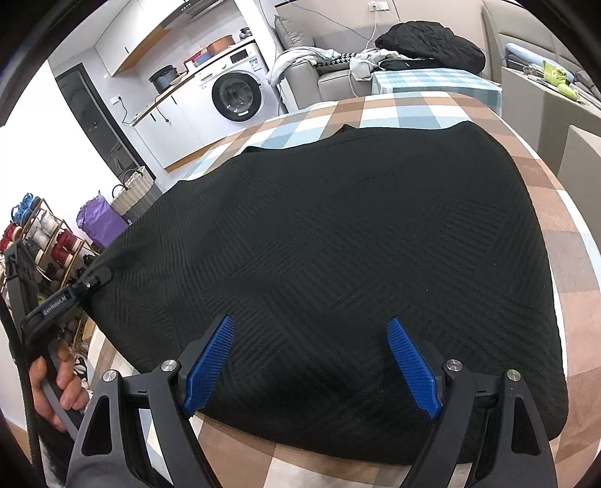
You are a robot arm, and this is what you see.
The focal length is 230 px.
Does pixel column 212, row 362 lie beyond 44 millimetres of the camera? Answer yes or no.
Yes.
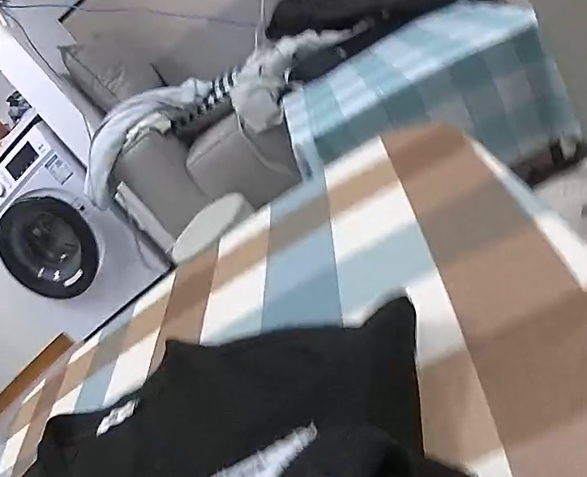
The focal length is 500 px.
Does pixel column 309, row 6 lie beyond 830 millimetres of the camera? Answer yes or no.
Yes.
